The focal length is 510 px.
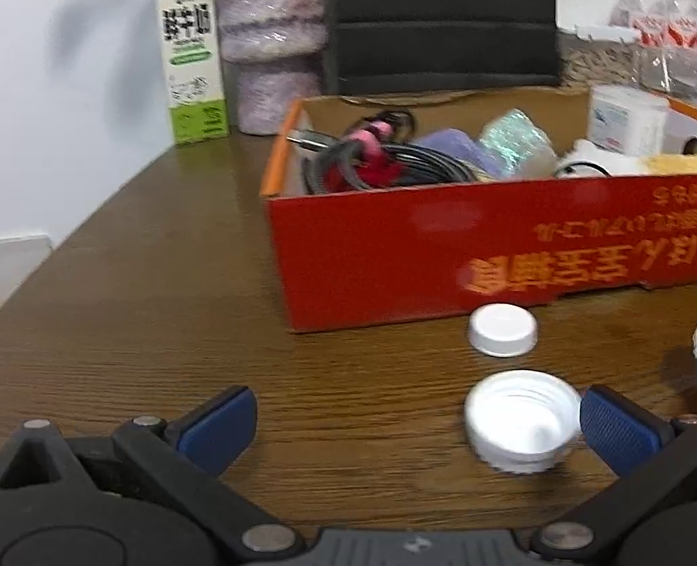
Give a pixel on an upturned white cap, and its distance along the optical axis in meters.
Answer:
[523, 428], 0.162 meters

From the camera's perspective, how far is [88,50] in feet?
2.153

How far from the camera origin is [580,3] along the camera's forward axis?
0.573 metres

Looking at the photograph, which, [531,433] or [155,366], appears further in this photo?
[155,366]

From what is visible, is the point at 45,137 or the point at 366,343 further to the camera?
the point at 45,137

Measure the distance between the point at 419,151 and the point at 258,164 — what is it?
265mm

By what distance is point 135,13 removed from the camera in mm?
627

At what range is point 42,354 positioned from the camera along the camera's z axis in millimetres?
255

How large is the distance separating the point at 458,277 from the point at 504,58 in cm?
40.9

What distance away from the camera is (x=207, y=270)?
1.048 ft

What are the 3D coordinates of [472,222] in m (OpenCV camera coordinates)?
(0.053, -0.026, 0.215)

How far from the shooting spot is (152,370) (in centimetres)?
23.6

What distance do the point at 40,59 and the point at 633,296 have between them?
871 millimetres

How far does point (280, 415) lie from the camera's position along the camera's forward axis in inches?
8.04

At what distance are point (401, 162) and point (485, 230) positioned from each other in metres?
0.084

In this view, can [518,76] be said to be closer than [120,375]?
No

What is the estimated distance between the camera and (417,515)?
15.6cm

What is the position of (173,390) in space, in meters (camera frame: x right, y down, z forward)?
(-0.082, 0.049, 0.223)
